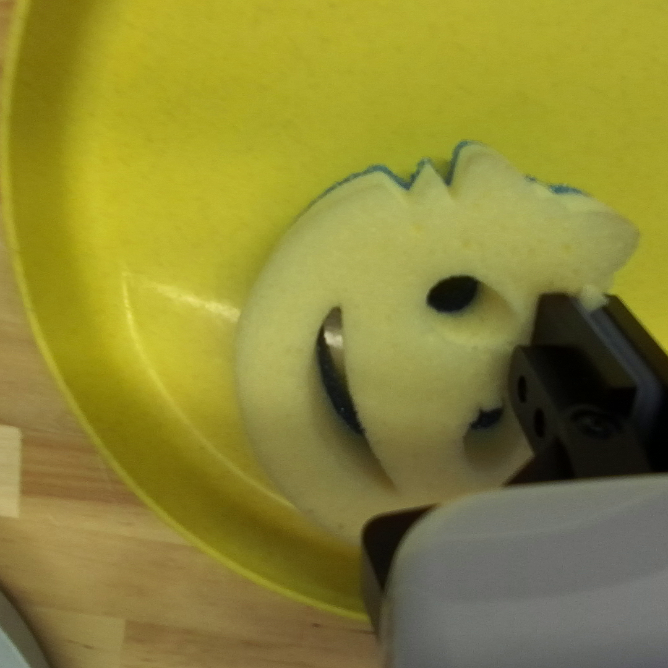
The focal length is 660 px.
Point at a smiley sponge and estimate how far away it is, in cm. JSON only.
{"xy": [422, 258], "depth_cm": 15.2}
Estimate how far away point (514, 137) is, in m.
0.182
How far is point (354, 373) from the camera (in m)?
0.164
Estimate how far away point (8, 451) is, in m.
0.215
